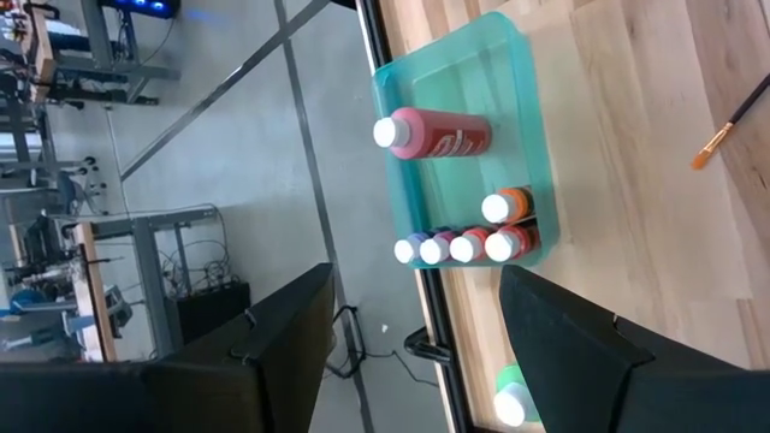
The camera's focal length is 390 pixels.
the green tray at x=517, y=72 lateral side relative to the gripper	right
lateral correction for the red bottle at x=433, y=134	right
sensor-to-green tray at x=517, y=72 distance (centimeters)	41
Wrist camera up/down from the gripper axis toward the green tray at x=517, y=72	up
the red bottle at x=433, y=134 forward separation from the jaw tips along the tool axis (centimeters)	29
